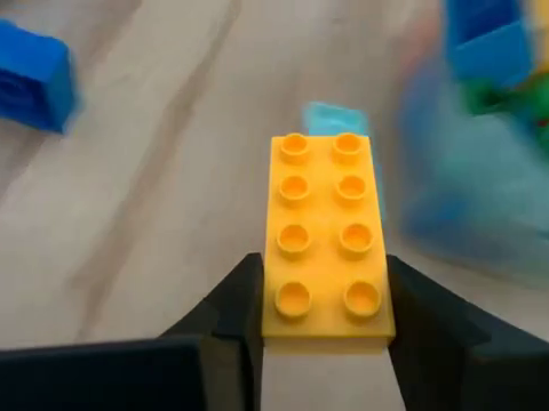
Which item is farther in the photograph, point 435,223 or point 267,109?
point 267,109

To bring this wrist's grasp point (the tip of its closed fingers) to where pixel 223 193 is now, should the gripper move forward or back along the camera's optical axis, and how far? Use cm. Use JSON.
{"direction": "forward", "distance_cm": 5.6}

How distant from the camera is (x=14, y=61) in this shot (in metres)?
0.127

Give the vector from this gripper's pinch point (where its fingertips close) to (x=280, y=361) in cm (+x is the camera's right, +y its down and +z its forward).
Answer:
(-1.3, 4.0, 3.2)

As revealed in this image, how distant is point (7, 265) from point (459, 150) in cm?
16.9

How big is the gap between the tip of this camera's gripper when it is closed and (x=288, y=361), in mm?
53

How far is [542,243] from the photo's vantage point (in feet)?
0.485

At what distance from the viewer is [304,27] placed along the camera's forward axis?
23.2 centimetres

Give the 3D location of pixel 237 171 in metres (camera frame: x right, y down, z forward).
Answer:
(-0.017, -0.016, 0.172)

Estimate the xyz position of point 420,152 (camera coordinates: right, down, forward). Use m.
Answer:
(0.073, -0.027, 0.181)

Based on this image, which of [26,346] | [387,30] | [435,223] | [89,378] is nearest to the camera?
[89,378]

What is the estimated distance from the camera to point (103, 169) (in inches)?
6.03

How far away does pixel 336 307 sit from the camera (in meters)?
0.076

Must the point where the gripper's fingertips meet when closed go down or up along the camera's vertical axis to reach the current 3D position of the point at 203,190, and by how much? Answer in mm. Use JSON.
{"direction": "up", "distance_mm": 26}

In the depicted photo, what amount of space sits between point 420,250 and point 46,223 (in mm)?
164

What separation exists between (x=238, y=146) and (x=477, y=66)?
4.43 inches

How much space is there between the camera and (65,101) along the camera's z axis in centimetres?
14.7

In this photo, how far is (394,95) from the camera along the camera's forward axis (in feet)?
0.753

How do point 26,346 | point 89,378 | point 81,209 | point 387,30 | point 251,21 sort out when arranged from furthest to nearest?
point 387,30 → point 251,21 → point 81,209 → point 26,346 → point 89,378

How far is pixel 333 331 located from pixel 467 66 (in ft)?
0.459

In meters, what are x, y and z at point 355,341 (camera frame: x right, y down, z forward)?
(0.017, 0.029, 0.077)

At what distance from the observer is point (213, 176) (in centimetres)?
16.7

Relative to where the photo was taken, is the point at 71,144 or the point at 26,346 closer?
the point at 26,346

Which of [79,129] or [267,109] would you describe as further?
[267,109]

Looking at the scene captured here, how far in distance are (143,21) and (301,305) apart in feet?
0.598

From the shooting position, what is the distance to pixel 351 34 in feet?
0.799

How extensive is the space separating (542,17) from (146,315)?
0.725 feet
